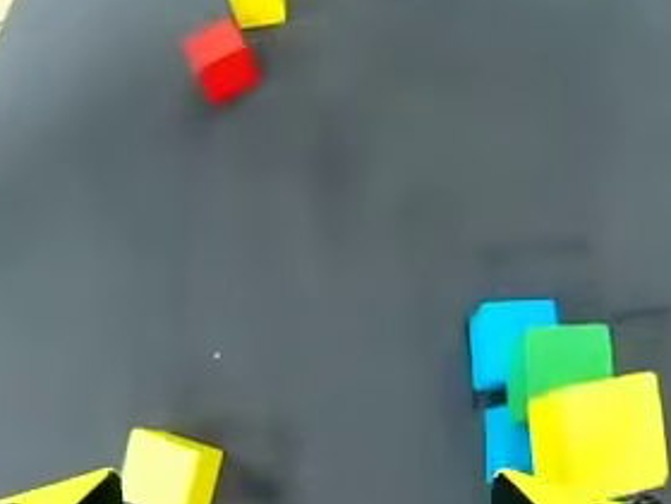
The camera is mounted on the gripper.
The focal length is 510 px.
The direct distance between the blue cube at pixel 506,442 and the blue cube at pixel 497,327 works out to 4.3 cm.
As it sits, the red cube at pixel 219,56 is 3.0 cm tall.
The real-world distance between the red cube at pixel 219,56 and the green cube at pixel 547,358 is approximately 21.1 cm.
